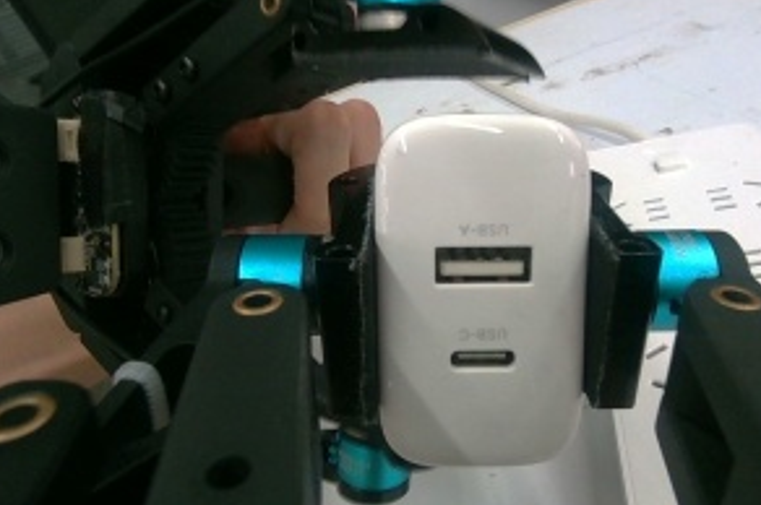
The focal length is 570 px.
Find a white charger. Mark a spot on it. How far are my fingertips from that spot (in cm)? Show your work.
Where the fingertips would meet: at (464, 274), depth ≈ 11.2 cm
White charger: at (483, 183), depth ≈ 9.0 cm
Ahead = object depth - fingertip depth = 9.0 - 11.2 = -2.2 cm
Right of the fingertips ≈ 0.1 cm
Down from the fingertips ≈ -1.6 cm
Total distance = √(ahead² + right² + down²) = √((-2.2)² + 0.1² + (-1.6)²) = 2.7 cm
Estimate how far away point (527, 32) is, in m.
0.574
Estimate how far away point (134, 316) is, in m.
0.134
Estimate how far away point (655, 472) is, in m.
0.147
